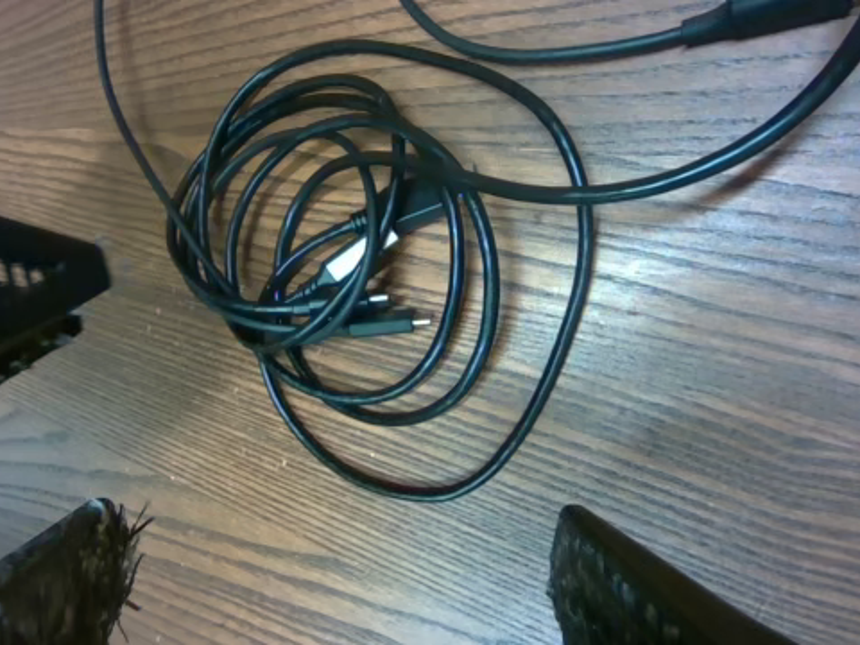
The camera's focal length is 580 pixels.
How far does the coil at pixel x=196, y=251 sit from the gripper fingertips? 18.4 cm
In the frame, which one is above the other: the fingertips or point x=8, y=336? point x=8, y=336
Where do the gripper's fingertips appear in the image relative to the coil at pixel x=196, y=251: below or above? below
